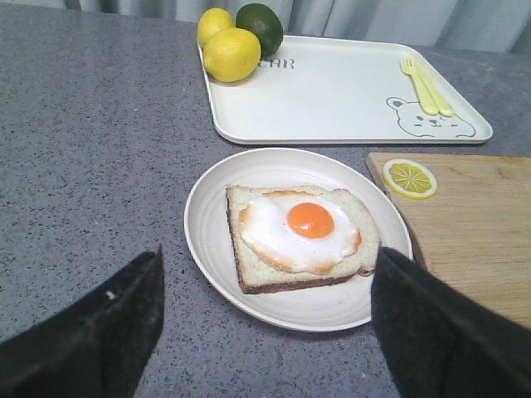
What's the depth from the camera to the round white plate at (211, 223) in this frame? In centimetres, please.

Close to 35.6 centimetres.

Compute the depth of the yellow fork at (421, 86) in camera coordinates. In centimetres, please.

Roughly 61.9 centimetres from the viewpoint.

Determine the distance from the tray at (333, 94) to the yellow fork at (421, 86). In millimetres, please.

That's roughly 150 millimetres.

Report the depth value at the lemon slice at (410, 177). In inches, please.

It's about 17.2 inches away.

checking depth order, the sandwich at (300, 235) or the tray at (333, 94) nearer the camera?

The sandwich is in front.

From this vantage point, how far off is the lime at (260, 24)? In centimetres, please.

Estimated at 56.8 centimetres.

